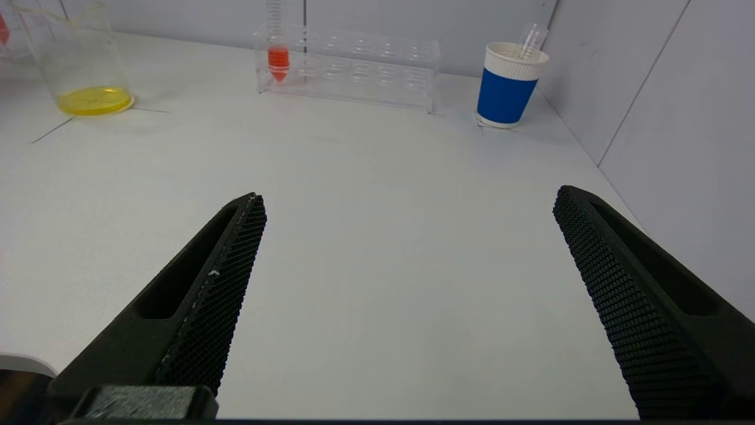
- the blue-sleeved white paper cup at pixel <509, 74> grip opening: 2.5 in
